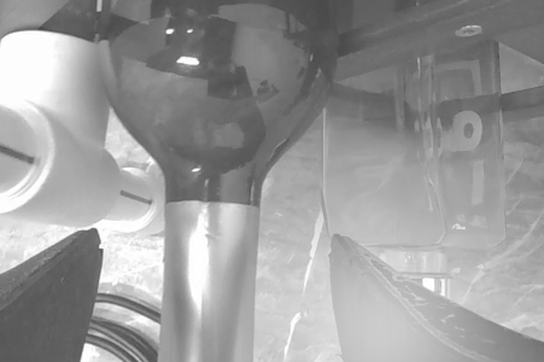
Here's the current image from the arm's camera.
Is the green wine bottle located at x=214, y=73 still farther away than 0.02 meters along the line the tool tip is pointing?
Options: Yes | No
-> Yes
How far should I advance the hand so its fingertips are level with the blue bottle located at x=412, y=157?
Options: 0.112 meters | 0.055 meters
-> 0.055 meters
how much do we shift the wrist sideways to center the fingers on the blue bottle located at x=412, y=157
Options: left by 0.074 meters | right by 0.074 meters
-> right by 0.074 meters
